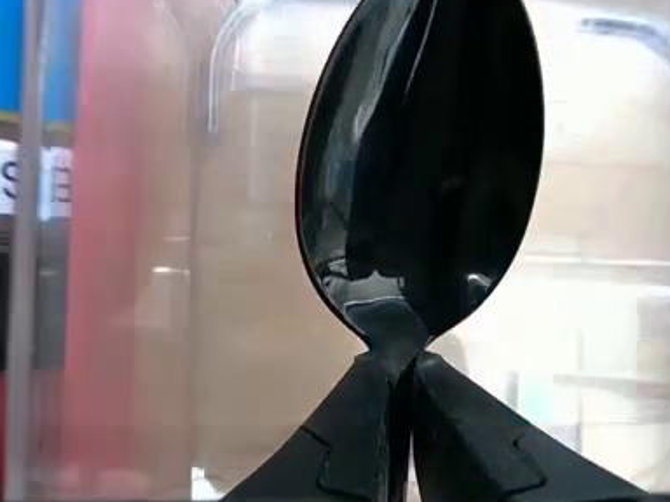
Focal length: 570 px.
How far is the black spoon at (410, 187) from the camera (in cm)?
10.3
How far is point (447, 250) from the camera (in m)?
0.102
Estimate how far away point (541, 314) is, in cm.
15.9
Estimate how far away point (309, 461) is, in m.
0.066
